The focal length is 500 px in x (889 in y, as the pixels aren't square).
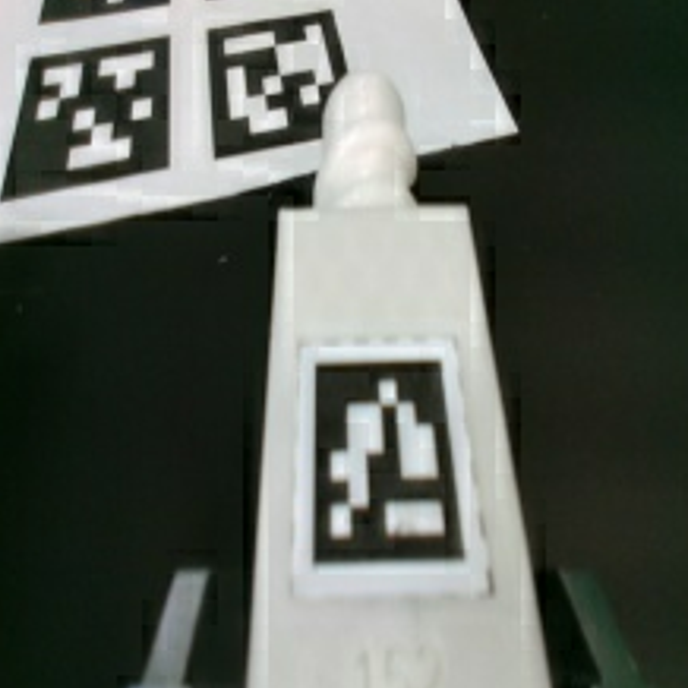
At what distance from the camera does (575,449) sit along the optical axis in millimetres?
111

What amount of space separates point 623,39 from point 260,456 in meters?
0.166

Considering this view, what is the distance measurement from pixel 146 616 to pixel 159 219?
0.229ft

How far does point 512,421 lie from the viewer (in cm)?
11.4

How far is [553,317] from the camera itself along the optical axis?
0.420 feet

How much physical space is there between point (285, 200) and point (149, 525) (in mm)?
67

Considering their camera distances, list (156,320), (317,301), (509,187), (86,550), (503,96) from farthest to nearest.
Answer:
(503,96)
(509,187)
(156,320)
(86,550)
(317,301)

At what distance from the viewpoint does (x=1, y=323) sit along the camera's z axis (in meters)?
0.126

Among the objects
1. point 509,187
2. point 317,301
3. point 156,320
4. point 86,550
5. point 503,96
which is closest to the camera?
point 317,301

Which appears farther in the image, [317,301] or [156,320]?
[156,320]

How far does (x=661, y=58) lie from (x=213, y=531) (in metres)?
0.183

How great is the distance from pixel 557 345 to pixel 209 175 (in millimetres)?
102

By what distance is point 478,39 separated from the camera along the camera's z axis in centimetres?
18.7

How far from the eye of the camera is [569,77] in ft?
0.578

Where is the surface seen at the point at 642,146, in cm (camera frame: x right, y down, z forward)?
(9.5, -3.6, 15.9)

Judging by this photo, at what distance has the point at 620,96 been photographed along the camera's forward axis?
0.561ft

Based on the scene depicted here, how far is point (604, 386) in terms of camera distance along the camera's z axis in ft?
0.390

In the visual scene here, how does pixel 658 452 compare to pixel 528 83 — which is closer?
pixel 658 452

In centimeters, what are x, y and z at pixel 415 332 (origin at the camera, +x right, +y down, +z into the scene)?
(0.9, -0.1, 6.5)

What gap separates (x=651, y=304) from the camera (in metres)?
0.130

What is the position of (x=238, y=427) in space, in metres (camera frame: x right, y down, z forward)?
(-0.024, 0.011, 0.113)

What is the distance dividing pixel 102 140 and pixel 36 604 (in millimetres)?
91

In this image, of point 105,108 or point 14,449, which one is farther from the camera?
point 105,108
